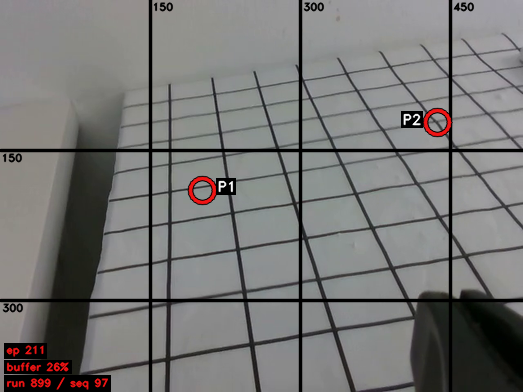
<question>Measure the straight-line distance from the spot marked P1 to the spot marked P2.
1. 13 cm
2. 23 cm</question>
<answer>2. 23 cm</answer>
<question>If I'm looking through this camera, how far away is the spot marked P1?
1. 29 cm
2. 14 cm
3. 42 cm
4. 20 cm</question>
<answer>3. 42 cm</answer>
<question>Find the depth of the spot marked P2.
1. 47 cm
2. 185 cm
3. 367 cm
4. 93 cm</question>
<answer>1. 47 cm</answer>
